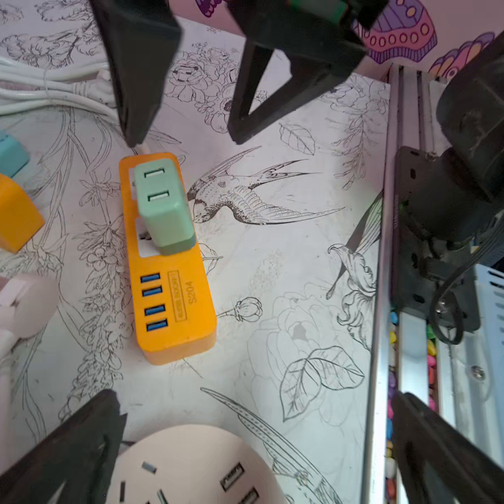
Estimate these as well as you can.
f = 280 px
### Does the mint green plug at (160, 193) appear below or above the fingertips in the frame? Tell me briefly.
In the frame, the mint green plug at (160, 193) is above the fingertips.

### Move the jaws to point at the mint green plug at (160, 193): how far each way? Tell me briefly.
Shift it 0.058 m to the left and 0.038 m up.

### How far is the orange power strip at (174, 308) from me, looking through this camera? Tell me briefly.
About 0.181 m.

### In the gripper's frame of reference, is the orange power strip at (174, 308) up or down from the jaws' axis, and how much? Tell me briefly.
Move 0.027 m down.

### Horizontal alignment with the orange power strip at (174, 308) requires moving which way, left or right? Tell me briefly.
It's left for the orange power strip at (174, 308).

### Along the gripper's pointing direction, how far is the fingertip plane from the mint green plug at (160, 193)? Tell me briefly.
0.102 m along the approach axis.

